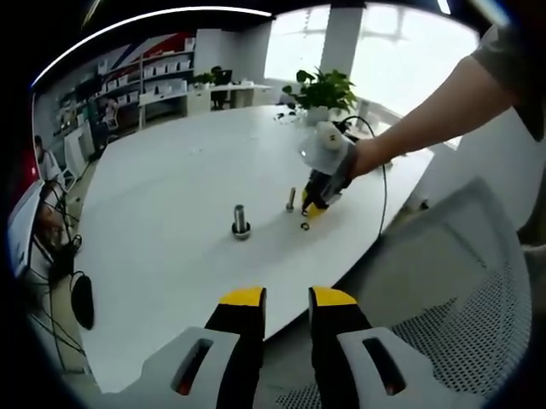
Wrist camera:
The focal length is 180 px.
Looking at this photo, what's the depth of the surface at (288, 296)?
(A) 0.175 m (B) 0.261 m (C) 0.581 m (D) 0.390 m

(B)

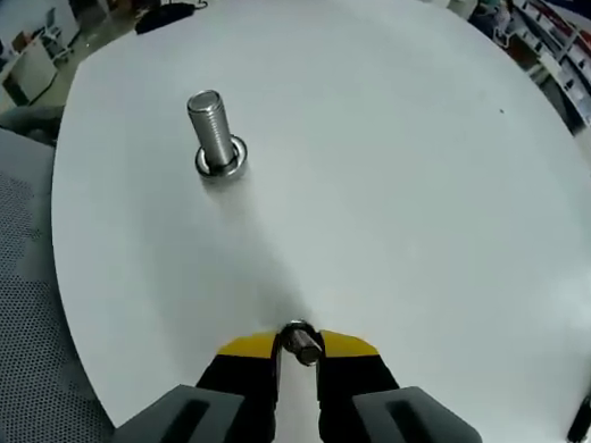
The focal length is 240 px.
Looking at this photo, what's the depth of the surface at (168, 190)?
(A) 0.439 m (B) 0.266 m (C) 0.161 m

(C)

